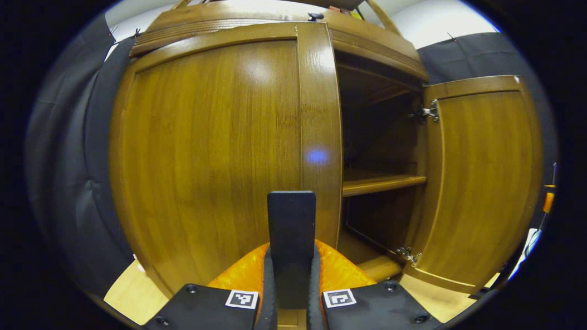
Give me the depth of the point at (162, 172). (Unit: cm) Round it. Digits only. 17
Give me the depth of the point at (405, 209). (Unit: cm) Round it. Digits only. 36
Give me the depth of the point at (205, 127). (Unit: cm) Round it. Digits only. 16
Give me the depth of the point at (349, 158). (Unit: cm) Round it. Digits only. 60
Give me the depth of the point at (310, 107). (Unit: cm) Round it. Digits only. 15
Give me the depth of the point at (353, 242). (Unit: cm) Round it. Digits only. 52
